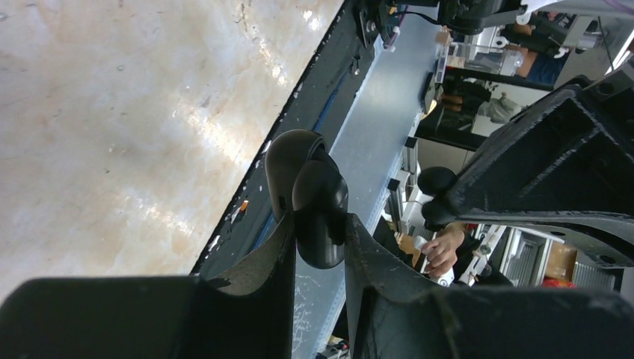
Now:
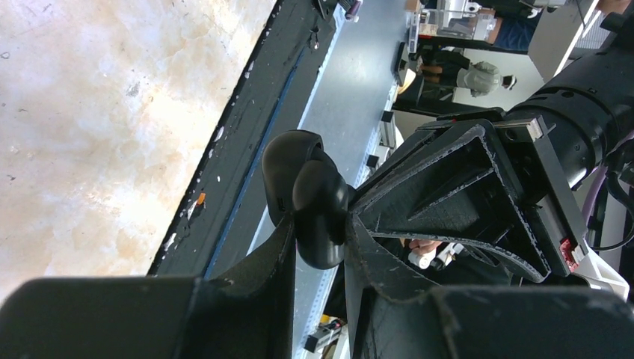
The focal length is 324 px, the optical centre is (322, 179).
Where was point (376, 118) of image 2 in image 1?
[400, 143]
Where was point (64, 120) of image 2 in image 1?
[151, 125]
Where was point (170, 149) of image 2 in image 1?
[226, 157]
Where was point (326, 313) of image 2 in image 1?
[334, 333]
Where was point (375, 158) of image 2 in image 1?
[396, 182]
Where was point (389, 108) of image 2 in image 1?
[412, 135]
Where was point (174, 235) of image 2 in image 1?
[218, 237]
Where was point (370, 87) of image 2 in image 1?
[398, 113]
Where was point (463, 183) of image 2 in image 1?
moved
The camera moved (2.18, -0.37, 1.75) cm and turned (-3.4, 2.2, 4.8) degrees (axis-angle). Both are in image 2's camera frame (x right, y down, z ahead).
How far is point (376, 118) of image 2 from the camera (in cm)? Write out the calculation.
Same point in image 1: (400, 143)
Lens distortion: small
Corrected for the turn = (400, 143) rotated by (3.4, -2.2, -4.8) degrees = (384, 118)
Parallax in x = 384 − 376 = 8 px, too small to triangulate
Depth by eye ≈ 76.1 cm
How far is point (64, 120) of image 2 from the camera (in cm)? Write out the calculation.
Same point in image 1: (151, 125)
Lens distortion: small
Corrected for the turn = (151, 125) rotated by (3.4, -2.2, -4.8) degrees = (128, 119)
Parallax in x = 128 − 64 = 64 px
Pixels from centre = 128 − 322 = -194 px
Depth = (focal length × move right − pixels from centre × move ahead) / parallax = (324 × 2.18 − (-194) × 1.75) / 64 = (706.32 − (-339.5)) / 64 = 1045.82 / 64 = 16.3 cm
